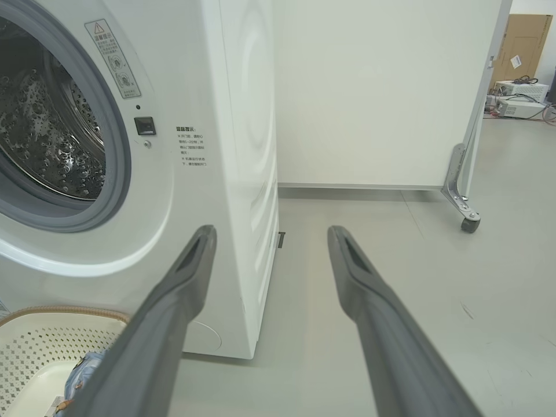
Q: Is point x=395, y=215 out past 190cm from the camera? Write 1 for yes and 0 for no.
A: 0
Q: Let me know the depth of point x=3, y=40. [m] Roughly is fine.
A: 0.38m
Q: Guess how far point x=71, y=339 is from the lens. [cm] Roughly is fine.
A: 51cm
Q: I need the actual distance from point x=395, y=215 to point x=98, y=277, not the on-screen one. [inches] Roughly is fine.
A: 37in
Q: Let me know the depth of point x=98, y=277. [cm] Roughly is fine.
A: 44cm
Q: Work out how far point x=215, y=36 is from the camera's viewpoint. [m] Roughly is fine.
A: 0.29m
